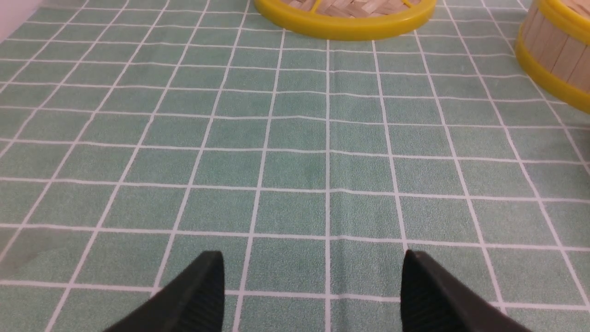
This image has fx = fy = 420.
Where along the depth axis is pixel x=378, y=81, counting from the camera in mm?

403 millimeters.

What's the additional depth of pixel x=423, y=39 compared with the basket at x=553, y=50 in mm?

82 millimeters.

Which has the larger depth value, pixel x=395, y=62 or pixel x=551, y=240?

Pixel x=395, y=62.

